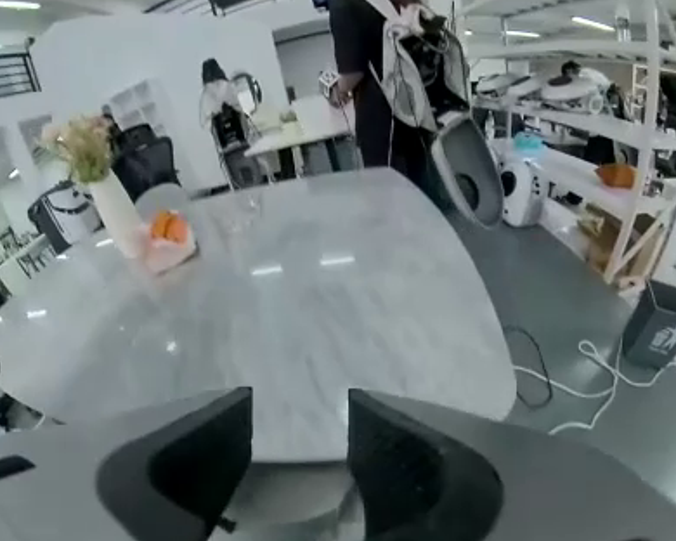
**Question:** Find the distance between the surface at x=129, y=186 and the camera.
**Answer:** roughly 155.5 centimeters

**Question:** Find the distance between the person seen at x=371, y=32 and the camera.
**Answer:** roughly 69.8 centimeters

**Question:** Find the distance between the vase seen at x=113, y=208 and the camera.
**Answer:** roughly 39.9 centimeters

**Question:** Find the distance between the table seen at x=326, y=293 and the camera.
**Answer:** roughly 28.7 centimeters

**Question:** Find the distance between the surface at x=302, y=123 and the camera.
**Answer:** roughly 138.4 centimeters

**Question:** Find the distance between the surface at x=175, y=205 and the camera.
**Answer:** roughly 84.0 centimeters

